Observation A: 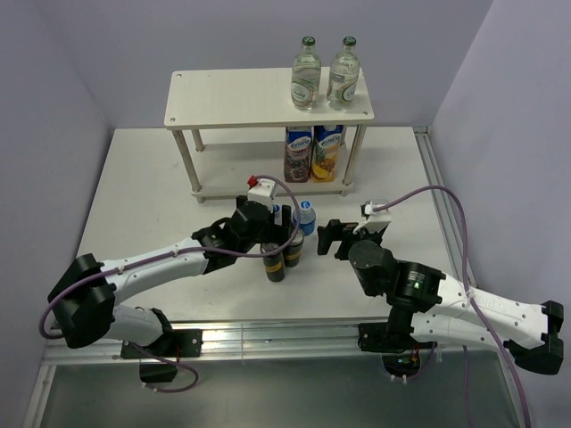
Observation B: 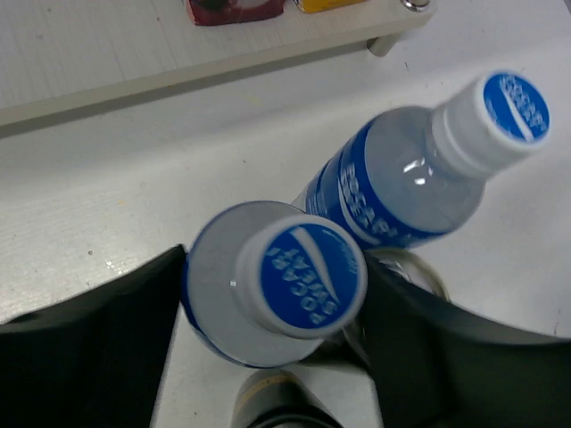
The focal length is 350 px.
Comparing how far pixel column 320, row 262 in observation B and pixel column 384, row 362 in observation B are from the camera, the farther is pixel column 384, row 362 in observation B.
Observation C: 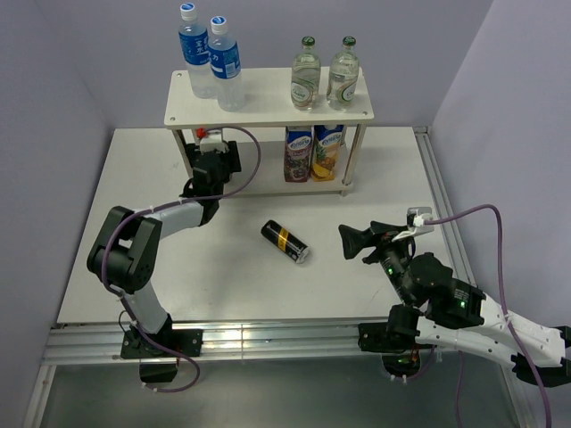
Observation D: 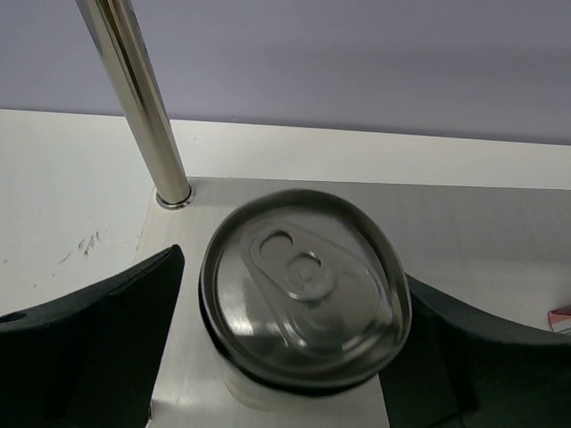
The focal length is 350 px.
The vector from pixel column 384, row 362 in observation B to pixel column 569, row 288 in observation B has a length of 14.1 inches.
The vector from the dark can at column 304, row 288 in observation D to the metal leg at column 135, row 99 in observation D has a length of 6.4 inches.
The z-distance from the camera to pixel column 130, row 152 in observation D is 15.3 inches.
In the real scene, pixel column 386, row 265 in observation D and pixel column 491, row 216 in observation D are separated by 9.2 inches, point to point.
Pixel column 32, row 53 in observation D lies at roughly 14.1 inches from the camera.
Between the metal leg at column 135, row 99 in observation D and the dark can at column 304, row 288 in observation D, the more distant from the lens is the metal leg.
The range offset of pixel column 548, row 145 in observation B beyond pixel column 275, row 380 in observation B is 6.9 inches.
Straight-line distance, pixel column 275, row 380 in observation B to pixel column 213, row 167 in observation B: 6.7 inches.
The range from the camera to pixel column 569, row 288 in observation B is 13.8 inches.
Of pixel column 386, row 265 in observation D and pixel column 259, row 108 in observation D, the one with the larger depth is pixel column 259, row 108 in observation D.
